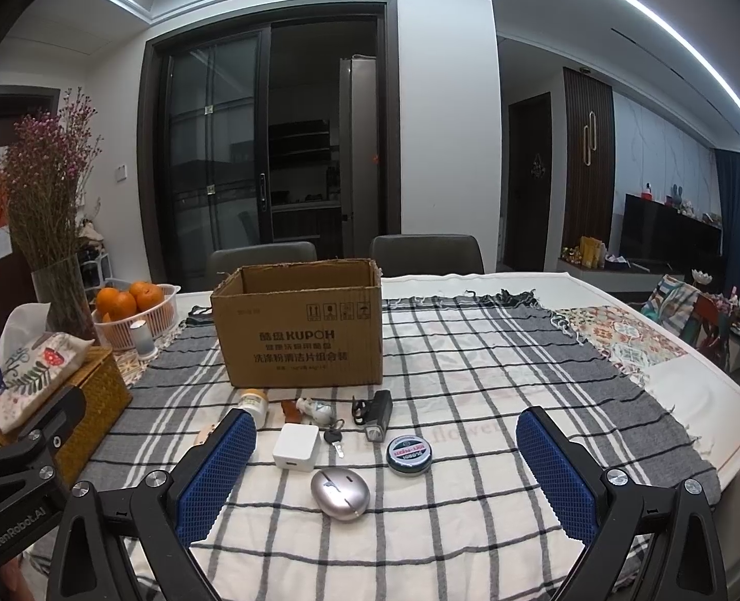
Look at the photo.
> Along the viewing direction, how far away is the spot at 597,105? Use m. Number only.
2.02
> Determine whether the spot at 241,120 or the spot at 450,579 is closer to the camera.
spot at 450,579
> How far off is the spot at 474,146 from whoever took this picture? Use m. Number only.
1.55
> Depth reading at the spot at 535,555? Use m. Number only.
0.18
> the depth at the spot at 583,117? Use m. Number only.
2.09
